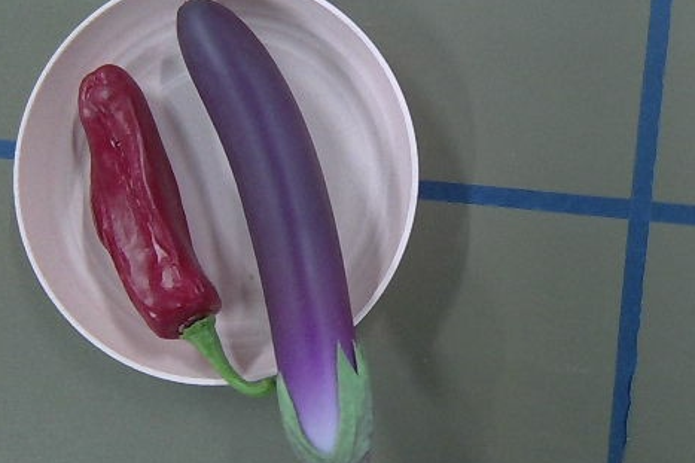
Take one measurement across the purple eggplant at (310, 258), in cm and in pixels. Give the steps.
Physical size: about 3.7 cm
Edge pixels: (259, 273), (339, 251)
Apparent size = sqrt((339 - 259)^2 + (273 - 251)^2) = 83 px
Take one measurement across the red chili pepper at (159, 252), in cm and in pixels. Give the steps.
Physical size: about 14.8 cm
Edge pixels: (83, 81), (208, 360)
Apparent size = sqrt((208 - 83)^2 + (360 - 81)^2) = 306 px
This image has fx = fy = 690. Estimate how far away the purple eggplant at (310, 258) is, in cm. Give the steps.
Depth = focal length * physical size / apparent size = 690 * 3.7 / 83 = 30.8 cm
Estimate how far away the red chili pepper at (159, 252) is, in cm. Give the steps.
Depth = focal length * physical size / apparent size = 690 * 14.8 / 306 = 33.4 cm
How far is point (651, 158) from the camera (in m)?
0.338
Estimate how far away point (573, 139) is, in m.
0.342
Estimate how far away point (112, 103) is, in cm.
33.2
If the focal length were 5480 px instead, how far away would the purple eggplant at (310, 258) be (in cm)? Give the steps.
Depth = focal length * physical size / apparent size = 5480 * 3.7 / 83 = 244.3 cm
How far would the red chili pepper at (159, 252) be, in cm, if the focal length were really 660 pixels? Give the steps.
Depth = focal length * physical size / apparent size = 660 * 14.8 / 306 = 31.9 cm
